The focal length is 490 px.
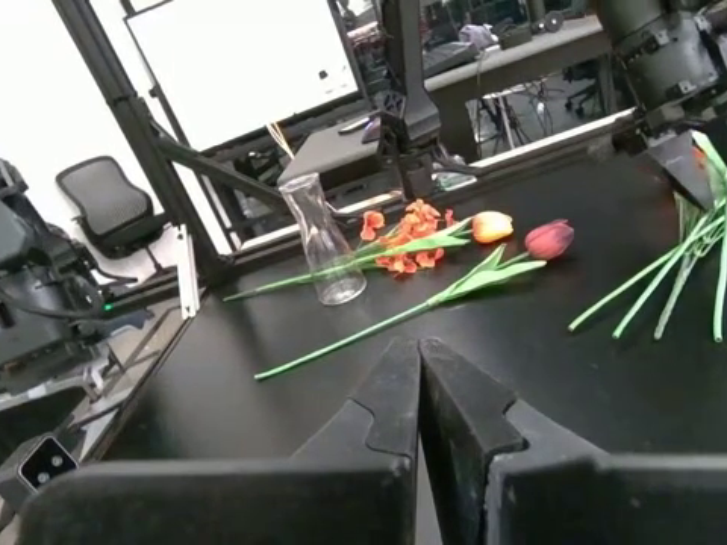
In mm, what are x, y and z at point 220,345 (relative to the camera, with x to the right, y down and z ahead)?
(-169, 87, 586)

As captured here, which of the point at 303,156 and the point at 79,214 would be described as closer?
the point at 303,156

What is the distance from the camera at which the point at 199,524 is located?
3.5cm

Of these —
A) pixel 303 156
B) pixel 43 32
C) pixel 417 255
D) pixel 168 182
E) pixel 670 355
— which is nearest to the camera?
pixel 670 355

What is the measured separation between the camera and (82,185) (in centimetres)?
352.8

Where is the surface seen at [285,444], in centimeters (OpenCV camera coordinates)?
(-6.1, 13.5, 38.6)

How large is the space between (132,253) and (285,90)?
165.2cm

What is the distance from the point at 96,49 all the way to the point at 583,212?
67.9 centimetres

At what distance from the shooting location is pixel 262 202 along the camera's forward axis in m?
0.77

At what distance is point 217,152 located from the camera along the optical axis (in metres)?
3.55

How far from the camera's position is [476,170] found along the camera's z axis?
776 millimetres

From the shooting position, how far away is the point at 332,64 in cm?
338.7

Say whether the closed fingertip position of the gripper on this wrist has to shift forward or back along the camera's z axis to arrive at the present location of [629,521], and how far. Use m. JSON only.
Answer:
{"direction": "back", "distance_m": 0.074}

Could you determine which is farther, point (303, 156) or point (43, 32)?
point (43, 32)

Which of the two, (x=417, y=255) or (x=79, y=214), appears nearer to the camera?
(x=417, y=255)

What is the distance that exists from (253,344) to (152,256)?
3.48 meters

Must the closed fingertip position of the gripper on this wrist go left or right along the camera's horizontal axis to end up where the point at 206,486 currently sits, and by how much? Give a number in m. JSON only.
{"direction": "left", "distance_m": 0.024}

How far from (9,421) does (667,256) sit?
2686 millimetres

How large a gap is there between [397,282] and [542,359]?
0.755ft

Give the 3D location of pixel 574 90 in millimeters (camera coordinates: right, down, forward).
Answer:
(1298, -1121, 2964)

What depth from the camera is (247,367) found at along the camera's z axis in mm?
517

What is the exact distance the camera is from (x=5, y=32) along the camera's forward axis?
10.434 ft

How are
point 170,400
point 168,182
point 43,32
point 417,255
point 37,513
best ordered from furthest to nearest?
point 43,32, point 168,182, point 417,255, point 170,400, point 37,513

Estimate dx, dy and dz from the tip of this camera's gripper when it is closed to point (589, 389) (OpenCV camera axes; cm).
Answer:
(13.8, 6.0, 21.3)

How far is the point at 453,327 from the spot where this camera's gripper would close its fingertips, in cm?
34.5

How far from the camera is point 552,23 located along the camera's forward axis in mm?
1086

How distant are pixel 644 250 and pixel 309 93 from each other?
3.31 metres
